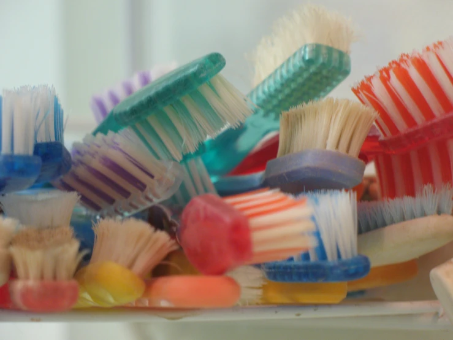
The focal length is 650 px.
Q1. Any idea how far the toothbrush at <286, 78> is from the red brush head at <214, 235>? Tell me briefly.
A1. Close to 39mm.

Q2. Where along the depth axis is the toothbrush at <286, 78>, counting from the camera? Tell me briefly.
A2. Close to 120mm.

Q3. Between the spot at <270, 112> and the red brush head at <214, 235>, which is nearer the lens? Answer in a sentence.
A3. The red brush head at <214, 235> is closest.

